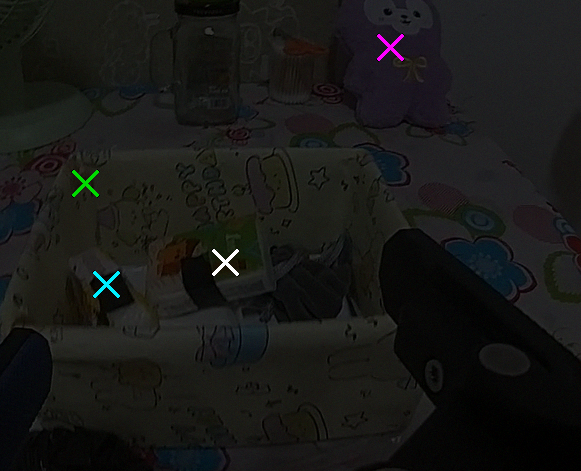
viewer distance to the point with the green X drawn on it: 30.3 cm
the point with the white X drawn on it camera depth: 28.4 cm
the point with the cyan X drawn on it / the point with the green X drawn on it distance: 8.9 cm
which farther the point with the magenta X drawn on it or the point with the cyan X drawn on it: the point with the magenta X drawn on it
